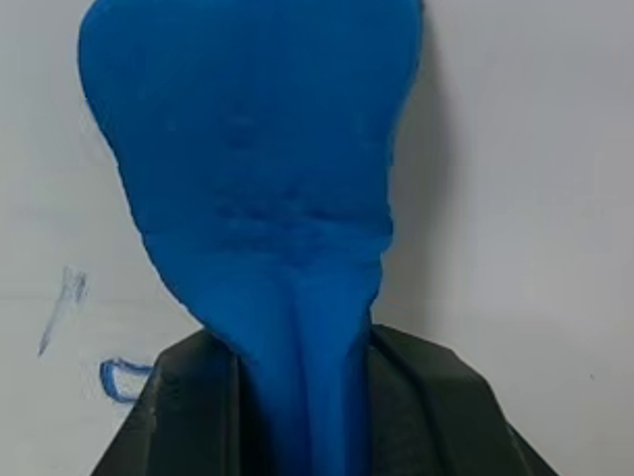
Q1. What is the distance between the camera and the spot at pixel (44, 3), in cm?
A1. 10.3 centimeters

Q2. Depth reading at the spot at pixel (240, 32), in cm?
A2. 8.5 centimeters

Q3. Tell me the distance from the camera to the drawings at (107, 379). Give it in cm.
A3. 14.0 centimeters

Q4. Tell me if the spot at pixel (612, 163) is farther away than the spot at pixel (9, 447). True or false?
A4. false

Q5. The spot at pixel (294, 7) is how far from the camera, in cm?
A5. 8.5 centimeters

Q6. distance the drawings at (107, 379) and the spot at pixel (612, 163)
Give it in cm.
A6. 8.6 centimeters

